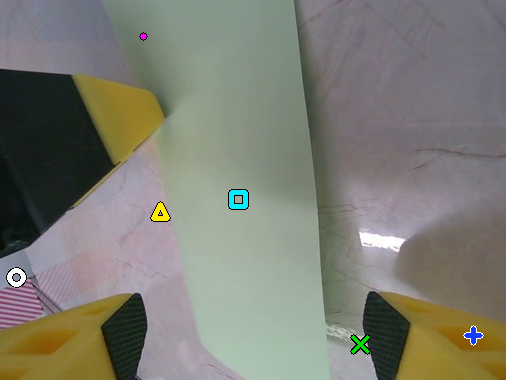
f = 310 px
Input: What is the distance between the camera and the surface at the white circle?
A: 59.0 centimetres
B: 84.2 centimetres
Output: A
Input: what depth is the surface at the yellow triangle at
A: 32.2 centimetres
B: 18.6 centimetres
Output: B
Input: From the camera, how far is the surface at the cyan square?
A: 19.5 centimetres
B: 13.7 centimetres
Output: B
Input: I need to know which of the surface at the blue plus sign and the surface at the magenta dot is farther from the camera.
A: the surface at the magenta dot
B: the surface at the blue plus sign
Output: A
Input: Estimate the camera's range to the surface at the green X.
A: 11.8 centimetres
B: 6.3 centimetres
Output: A
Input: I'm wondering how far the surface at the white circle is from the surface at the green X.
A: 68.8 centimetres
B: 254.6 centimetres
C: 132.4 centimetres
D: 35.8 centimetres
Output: A
